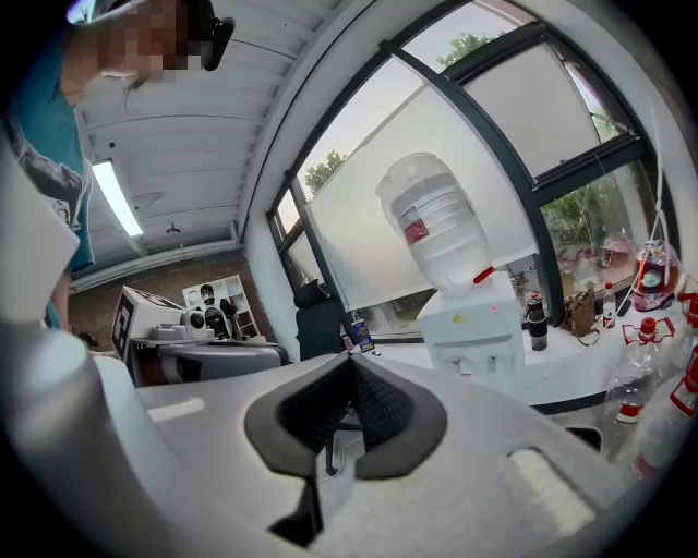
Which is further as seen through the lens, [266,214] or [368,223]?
[266,214]

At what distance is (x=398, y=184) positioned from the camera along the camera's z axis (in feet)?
1.50

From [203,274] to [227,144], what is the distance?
2.12 m

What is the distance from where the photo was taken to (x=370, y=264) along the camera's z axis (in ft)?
4.52

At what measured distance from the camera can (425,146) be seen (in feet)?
2.62

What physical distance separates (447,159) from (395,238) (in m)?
0.61

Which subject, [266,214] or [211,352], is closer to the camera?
[211,352]

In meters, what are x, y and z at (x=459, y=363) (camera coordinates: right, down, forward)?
(0.342, 0.271, 0.421)

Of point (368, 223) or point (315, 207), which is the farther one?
point (315, 207)

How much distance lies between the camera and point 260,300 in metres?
2.81

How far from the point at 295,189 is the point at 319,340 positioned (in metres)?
1.62

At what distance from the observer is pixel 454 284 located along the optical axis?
1.431ft

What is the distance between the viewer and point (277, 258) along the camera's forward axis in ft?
7.78

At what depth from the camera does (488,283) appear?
0.43 metres

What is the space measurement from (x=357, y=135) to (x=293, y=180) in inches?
37.75

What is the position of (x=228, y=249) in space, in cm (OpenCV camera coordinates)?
(-222.4, -50.1, 262.9)

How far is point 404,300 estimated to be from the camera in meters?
1.37

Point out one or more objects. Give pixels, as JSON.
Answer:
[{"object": "water dispenser", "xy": [474, 328]}]
